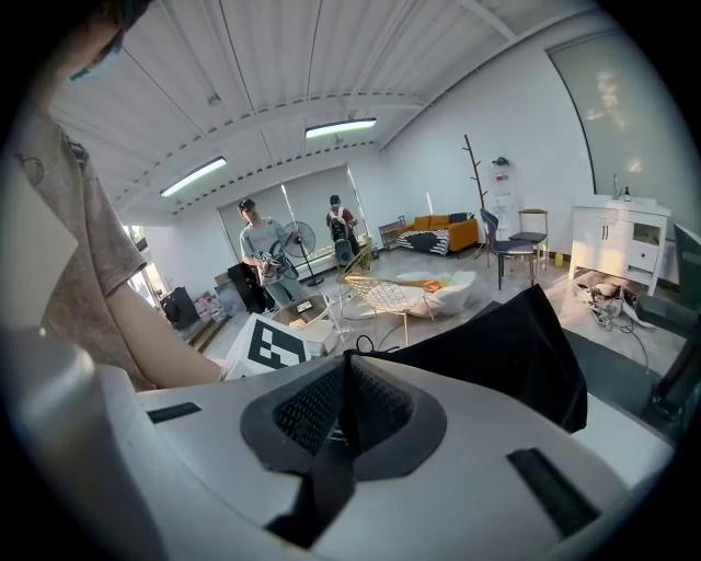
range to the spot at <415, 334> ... 1.31m
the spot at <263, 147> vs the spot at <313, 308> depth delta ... 0.97m
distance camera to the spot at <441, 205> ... 2.97m
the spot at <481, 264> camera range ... 1.95m
